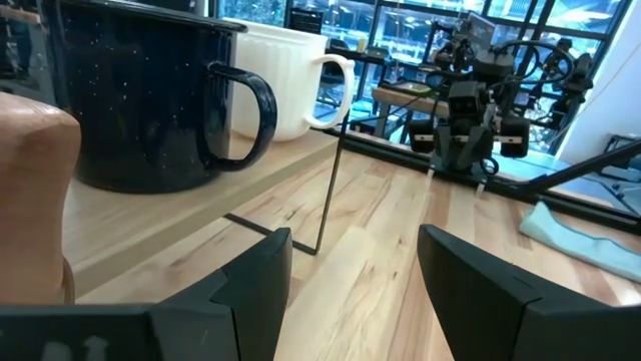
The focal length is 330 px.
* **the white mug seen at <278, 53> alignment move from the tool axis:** Left: 0.045 m, then up: 0.064 m
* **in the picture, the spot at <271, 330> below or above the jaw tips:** Below
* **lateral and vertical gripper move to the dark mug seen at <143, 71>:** Left: 0.090 m, then up: 0.053 m
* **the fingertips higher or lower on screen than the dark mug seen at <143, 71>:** Lower
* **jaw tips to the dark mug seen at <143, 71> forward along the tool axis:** 0.055 m
